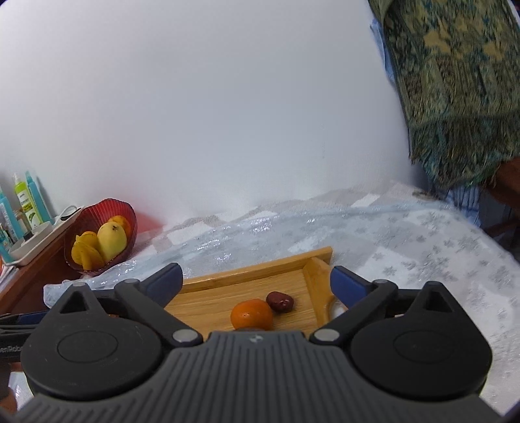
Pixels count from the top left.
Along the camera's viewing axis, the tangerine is 0.215 m out.
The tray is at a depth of 0.303 m.
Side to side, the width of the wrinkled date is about 0.032 m.
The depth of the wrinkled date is 0.243 m.
